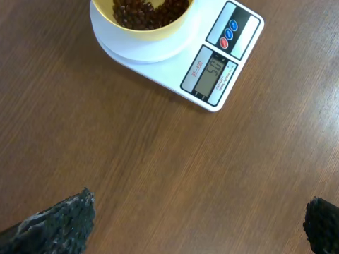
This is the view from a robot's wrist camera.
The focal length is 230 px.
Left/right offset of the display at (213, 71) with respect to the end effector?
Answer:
right: 1.3 cm
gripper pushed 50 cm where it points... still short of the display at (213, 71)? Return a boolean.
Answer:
false
